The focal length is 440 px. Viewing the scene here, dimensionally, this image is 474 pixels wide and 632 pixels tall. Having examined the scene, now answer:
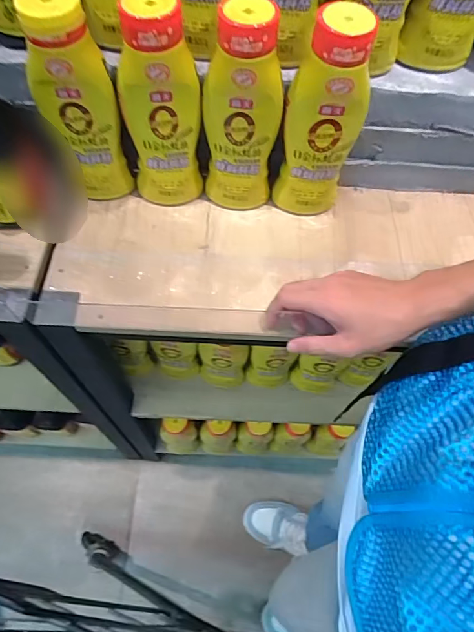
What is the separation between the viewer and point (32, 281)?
48.0 cm

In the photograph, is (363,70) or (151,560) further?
(151,560)

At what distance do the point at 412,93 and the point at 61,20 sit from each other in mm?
341

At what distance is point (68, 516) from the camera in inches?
45.75

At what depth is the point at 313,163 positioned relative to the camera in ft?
1.545

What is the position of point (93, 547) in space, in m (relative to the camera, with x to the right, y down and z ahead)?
(-0.330, 0.533, 1.025)

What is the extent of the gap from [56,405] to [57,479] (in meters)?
0.523

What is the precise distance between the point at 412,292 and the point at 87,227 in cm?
36.9

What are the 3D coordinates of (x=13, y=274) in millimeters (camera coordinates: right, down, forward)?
(-247, -47, 481)

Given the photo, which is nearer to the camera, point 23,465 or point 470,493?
point 470,493

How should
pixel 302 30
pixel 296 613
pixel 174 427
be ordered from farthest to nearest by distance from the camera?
pixel 174 427, pixel 296 613, pixel 302 30

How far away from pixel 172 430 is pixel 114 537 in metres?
0.456

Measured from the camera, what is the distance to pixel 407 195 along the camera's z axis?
565 mm

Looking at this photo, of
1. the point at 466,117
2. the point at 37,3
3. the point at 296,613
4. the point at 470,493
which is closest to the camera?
the point at 470,493

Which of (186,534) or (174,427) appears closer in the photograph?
(174,427)

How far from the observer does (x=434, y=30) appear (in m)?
0.419

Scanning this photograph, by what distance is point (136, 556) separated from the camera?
1.088m

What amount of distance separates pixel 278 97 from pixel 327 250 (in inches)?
7.16

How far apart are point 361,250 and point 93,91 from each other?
336 mm

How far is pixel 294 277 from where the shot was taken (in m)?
0.497

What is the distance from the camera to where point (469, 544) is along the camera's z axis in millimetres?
289

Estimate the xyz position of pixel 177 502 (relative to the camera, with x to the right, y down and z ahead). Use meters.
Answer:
(-0.154, 0.487, 1.154)

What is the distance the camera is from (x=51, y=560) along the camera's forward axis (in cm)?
111.9
